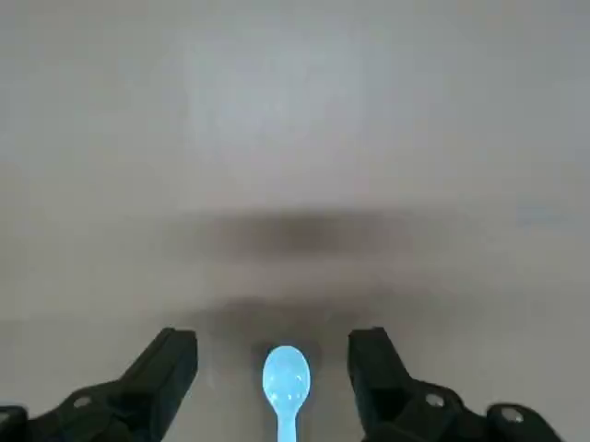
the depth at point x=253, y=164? Around 226 millimeters.
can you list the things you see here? a light blue spoon, two black gripper fingers and a plain greyish surface.
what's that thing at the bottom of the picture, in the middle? it's a light blue spoon.
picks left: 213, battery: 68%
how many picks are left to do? there are 213 picks left.
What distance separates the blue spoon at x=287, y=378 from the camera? Around 241 millimeters.
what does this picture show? a robot gripper's two black fingers are open on either side of a small object over a plain, shiny greyish surface, and the object is a light blue spoon.
